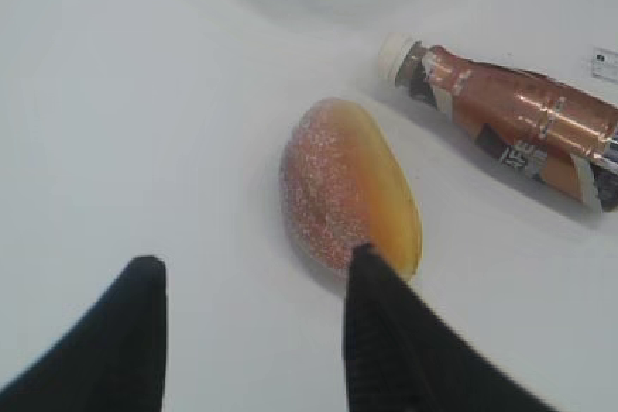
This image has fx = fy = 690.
What's the distance between the gripper's fingertips and the bread? (in inches) Use a full sentence.
=> The distance separating the bread from the fingertips is 9.1 inches.
